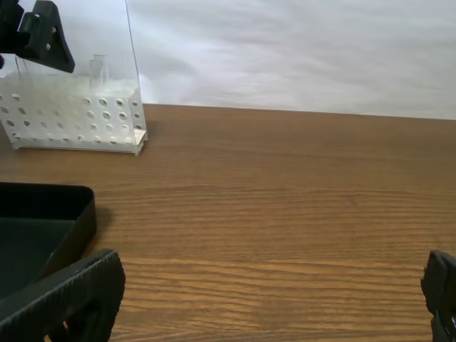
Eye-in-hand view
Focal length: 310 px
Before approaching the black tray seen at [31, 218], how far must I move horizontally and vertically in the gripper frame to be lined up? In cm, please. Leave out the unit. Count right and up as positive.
[-26.5, -12.8]
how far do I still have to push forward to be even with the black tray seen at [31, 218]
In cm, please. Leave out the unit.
19.4
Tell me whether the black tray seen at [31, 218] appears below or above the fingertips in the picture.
above
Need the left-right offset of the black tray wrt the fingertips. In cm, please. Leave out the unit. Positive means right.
-26.5
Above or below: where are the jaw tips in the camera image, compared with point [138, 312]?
above
